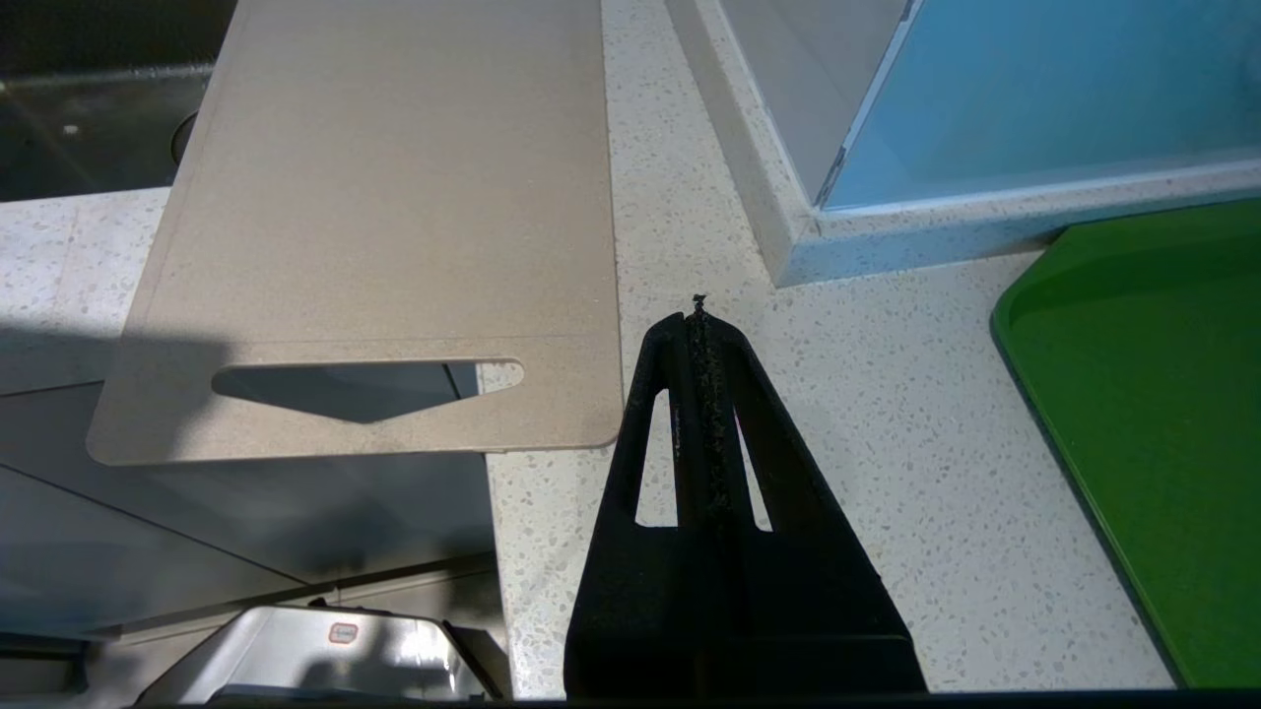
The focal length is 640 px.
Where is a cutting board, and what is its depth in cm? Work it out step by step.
Location: (393, 187)
Opposite edges: (155, 234), (612, 216)
Size in pixels = sqrt((612 - 155)**2 + (234 - 216)**2) = 457 px
True size ~ 26.0 cm
Distance from the camera = focal length * true size / size in pixels = 640 * 26.0 / 457 = 36.4 cm
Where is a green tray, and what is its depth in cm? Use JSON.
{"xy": [1152, 413], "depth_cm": 34.1}
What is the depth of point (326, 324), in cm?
33.4
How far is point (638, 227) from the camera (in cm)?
37.9
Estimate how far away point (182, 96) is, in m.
0.679
